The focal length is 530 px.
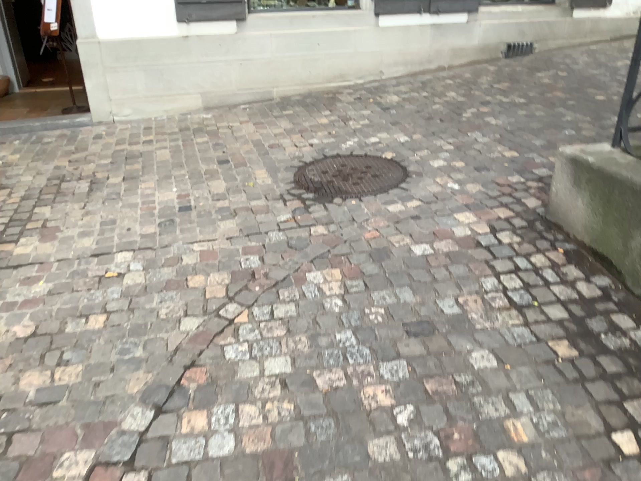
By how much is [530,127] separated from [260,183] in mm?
2110

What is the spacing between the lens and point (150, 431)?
5.52ft

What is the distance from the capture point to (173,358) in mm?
1978

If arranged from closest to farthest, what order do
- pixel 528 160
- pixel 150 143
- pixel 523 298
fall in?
1. pixel 523 298
2. pixel 528 160
3. pixel 150 143

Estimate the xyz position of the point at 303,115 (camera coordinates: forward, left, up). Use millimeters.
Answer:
(4699, 108, 1112)

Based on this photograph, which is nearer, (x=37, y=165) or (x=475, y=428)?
(x=475, y=428)

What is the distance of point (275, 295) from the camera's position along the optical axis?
2.31 metres

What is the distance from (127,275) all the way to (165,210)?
26.5 inches

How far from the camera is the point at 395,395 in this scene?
1.79 meters

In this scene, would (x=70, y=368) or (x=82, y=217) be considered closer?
(x=70, y=368)

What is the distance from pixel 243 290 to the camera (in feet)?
7.69

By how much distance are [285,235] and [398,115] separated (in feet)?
7.24

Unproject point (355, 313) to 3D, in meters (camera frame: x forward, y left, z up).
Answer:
(2.19, -0.17, -0.30)

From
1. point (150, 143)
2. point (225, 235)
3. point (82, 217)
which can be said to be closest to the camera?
point (225, 235)

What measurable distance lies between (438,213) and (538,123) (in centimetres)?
170

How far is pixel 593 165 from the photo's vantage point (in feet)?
8.05

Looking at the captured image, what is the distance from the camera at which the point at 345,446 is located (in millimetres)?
1626

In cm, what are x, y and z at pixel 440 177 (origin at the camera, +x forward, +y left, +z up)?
(331, -78, 39)

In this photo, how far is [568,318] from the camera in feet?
7.04

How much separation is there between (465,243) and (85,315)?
5.86ft

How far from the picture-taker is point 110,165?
12.4 feet

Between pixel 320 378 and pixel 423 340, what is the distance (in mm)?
437
